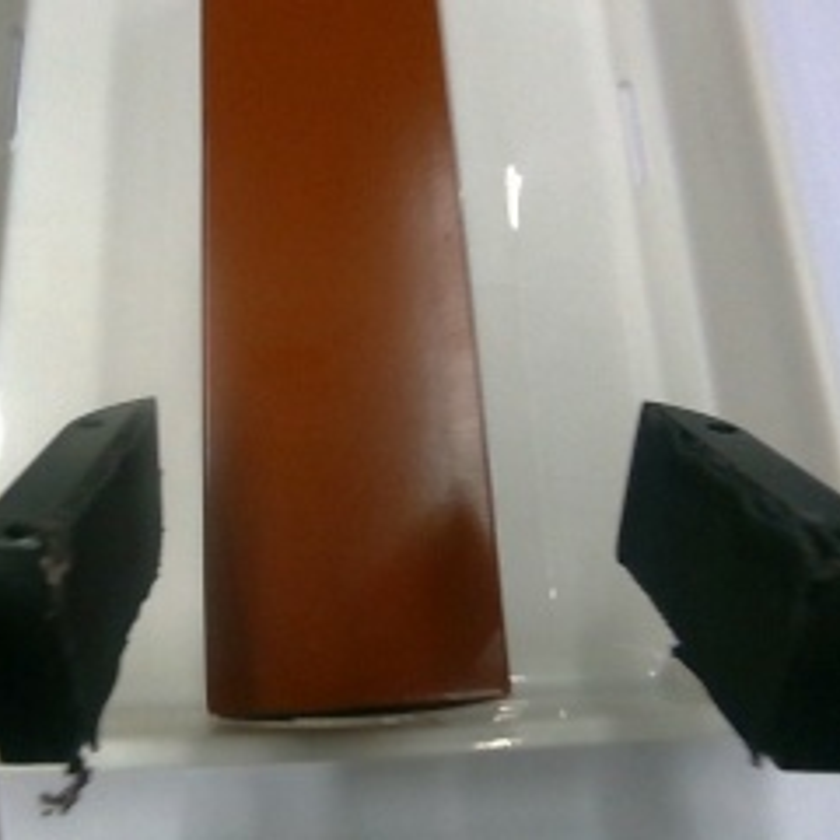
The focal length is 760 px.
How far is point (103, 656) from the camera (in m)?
0.077
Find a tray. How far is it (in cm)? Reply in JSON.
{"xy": [26, 267], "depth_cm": 18.5}
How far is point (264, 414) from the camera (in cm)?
12.6
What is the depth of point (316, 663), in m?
0.117
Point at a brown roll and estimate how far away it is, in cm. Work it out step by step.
Position in the image: (351, 568)
Edges: (208, 359), (474, 356)
Span in the image = √((474 − 208)² + (359 − 356)²) = 266 px
Real span ≈ 4.6 cm
Distance = focal length × real span / span in the image = 760 × 4.6 / 266 = 13.1 cm
